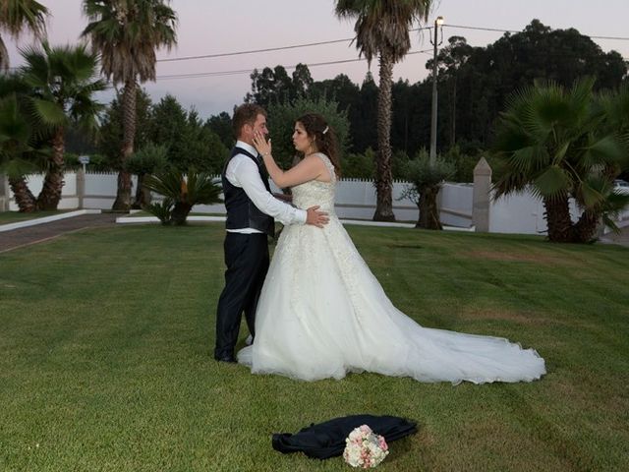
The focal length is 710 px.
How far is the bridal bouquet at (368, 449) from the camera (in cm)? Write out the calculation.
Opposite edges: (343, 451), (389, 451)
Actual size ≈ 23.1 cm
Size in pixels = 389 - 343 = 46 px
Distance from the camera = focal length * actual size / size in pixels = 710 * 23.1 / 46 = 356.5 cm
